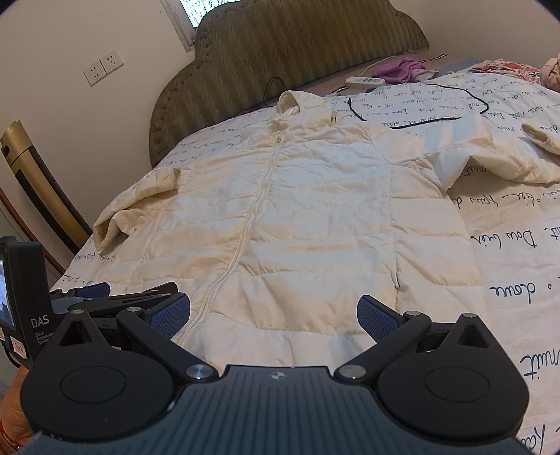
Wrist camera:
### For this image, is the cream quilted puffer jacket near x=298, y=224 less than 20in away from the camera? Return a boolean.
true

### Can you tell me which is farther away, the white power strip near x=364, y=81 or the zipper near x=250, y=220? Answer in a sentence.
For the white power strip near x=364, y=81 versus the zipper near x=250, y=220, the deeper object is the white power strip.

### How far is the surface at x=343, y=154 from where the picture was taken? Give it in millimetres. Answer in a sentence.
Looking through the camera, the surface at x=343, y=154 is about 414mm away.

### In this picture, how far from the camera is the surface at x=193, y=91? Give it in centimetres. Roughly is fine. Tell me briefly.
Measured from the camera, the surface at x=193, y=91 is 101cm away.

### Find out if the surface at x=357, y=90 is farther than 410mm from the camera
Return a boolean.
true

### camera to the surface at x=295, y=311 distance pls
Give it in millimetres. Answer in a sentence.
From the viewpoint of this photo, the surface at x=295, y=311 is 221mm away.

